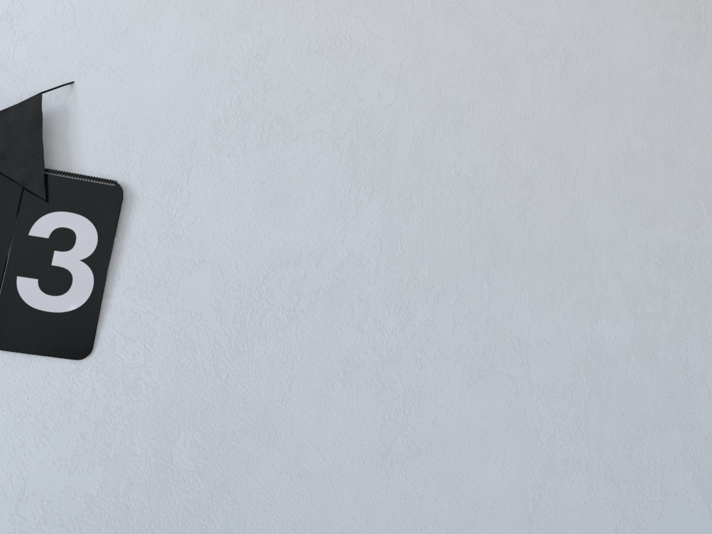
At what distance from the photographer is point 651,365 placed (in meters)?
1.22

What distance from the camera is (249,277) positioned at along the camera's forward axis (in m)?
1.08

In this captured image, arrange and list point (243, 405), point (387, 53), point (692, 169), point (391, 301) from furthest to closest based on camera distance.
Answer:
point (692, 169) → point (387, 53) → point (391, 301) → point (243, 405)

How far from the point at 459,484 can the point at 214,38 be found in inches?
36.2

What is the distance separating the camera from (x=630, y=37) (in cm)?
133

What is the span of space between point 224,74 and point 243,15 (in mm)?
123

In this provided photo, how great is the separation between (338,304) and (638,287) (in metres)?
0.62

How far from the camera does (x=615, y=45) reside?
132 centimetres

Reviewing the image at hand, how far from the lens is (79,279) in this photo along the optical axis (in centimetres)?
101

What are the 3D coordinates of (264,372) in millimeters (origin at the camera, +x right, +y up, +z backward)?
(-156, -172, -1055)

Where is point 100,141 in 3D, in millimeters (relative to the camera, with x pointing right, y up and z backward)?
(-438, 224, -1057)

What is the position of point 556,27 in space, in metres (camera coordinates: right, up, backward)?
(0.42, 0.51, -1.30)

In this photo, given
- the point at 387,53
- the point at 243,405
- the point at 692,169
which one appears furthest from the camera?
the point at 692,169

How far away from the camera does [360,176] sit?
1.15 metres

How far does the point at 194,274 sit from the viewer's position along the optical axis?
1056mm

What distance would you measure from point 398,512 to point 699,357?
0.69 metres

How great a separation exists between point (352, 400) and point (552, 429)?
39 cm

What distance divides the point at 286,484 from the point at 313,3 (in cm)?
89

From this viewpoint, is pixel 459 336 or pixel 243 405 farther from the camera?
pixel 459 336

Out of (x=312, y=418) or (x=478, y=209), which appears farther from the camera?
(x=478, y=209)

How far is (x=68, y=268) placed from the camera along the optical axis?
1005mm

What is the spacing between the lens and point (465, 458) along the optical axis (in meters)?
1.11
